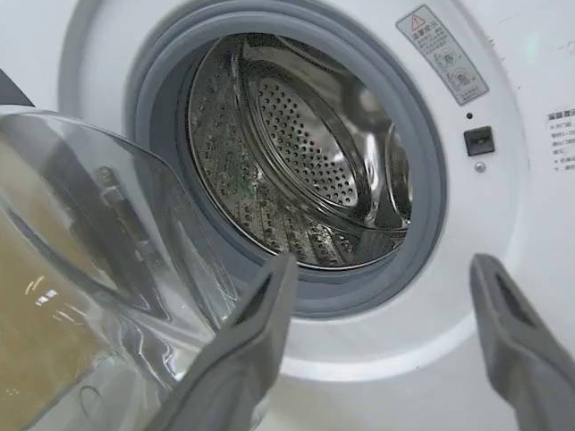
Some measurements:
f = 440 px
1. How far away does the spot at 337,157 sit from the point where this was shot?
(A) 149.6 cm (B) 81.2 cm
B
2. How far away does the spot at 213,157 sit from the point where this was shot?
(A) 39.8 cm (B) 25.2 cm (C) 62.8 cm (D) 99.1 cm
C
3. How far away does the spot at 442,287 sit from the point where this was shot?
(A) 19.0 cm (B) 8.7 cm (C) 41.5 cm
C
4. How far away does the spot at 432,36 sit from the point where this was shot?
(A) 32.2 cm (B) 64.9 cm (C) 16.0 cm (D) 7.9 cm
A
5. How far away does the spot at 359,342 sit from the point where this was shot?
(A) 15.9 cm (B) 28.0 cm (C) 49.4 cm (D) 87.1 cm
C
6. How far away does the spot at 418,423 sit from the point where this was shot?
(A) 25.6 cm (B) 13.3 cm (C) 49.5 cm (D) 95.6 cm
C
